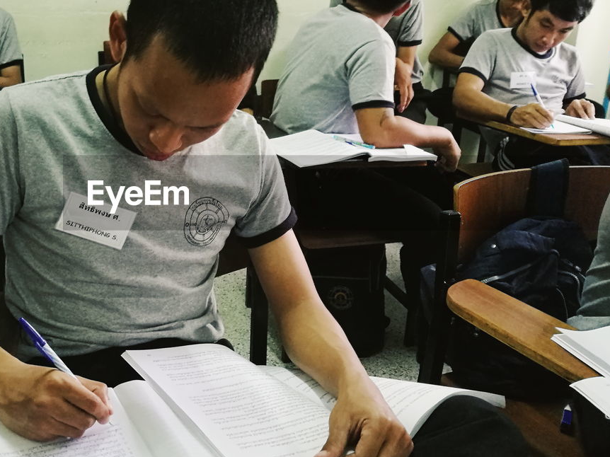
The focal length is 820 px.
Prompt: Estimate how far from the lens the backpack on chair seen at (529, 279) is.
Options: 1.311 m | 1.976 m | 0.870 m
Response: 1.311 m

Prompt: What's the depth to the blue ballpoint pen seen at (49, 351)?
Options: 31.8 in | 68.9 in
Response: 31.8 in

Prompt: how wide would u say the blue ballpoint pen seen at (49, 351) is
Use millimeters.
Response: 12 mm

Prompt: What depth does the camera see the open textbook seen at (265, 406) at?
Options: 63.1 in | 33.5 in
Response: 33.5 in

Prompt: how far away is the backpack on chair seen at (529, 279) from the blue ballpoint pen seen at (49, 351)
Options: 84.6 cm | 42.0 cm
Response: 84.6 cm

